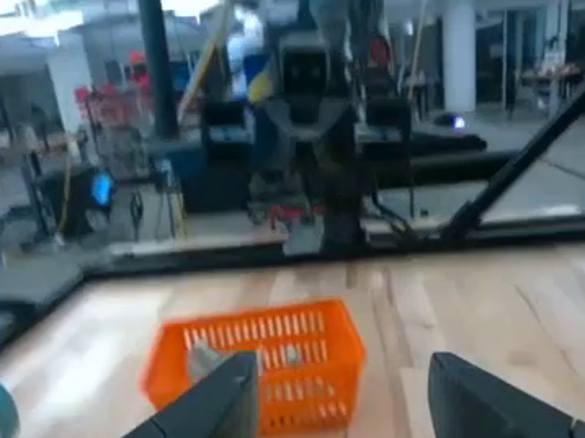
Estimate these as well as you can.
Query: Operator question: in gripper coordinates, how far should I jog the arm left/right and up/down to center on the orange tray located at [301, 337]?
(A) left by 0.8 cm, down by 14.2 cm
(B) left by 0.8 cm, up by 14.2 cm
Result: A
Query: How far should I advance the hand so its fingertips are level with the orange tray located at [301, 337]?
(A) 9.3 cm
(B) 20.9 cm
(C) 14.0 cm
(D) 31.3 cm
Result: D
